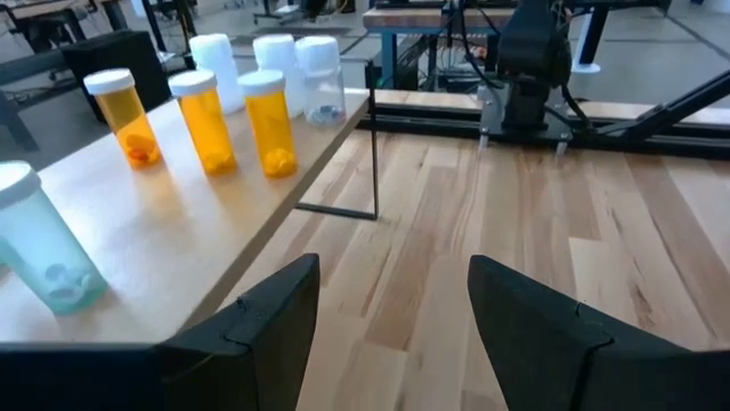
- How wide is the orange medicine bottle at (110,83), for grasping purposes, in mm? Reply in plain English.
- The orange medicine bottle at (110,83) is roughly 23 millimetres across.
